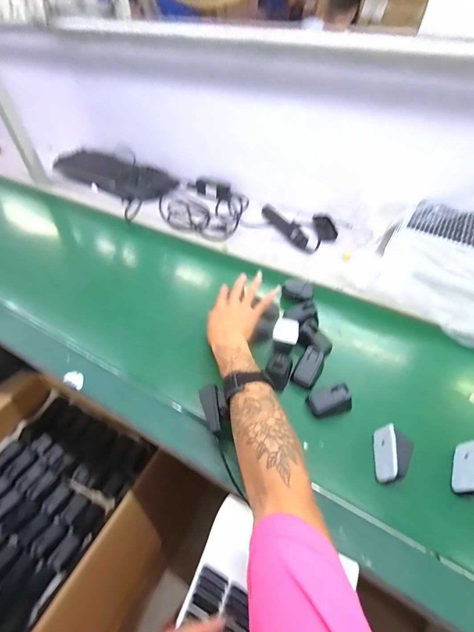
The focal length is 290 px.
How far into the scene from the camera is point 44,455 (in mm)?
739

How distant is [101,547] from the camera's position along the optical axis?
594 mm

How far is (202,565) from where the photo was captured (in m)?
0.359

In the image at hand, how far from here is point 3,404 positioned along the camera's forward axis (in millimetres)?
725

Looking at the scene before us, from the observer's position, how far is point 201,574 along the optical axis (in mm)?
355

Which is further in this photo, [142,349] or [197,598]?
[142,349]

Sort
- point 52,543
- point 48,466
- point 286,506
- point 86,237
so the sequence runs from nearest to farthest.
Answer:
1. point 286,506
2. point 52,543
3. point 48,466
4. point 86,237

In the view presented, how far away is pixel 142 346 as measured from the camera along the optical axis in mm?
1157

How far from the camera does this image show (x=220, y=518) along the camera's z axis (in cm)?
37.7

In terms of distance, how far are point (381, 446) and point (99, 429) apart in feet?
2.347

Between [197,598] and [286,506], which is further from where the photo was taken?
[197,598]

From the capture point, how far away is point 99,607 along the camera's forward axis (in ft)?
1.898

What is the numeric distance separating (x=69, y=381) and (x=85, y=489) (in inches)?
15.80

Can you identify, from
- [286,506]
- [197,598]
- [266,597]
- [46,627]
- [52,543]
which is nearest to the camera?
[266,597]

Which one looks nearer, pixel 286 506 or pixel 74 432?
pixel 286 506

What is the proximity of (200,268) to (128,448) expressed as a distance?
830mm

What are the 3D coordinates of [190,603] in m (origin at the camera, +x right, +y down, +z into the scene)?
(-0.055, 0.339, 0.343)

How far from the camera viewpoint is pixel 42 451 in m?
0.744

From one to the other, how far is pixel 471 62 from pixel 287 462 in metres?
0.839

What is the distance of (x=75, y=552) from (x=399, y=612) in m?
0.821

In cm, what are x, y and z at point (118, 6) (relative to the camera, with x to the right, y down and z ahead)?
(-39.1, -102.1, 95.5)

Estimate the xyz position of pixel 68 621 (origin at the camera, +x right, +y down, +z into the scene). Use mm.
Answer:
(-312, 566, 538)

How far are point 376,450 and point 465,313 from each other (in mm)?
361
